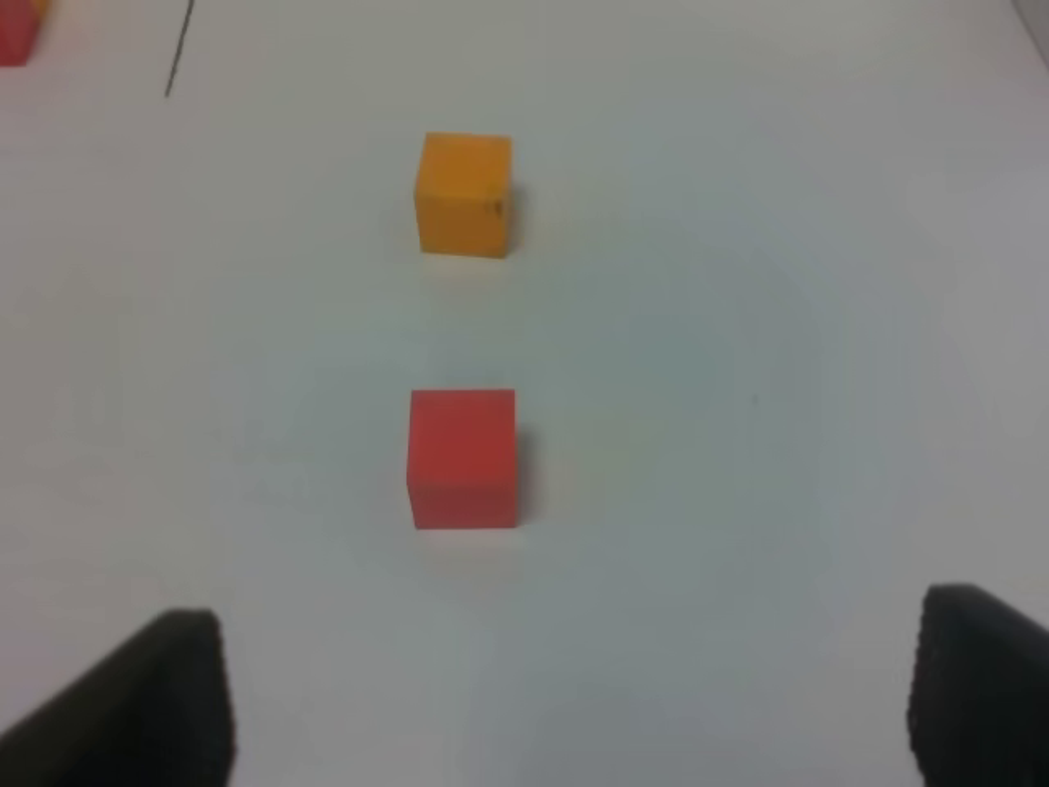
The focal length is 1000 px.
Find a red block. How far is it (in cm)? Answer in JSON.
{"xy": [461, 459], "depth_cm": 36.7}
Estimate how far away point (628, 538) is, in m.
0.391
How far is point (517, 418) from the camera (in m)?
0.425
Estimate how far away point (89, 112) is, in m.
0.534
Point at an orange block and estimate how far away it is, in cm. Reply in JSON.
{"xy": [464, 195], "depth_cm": 44.6}
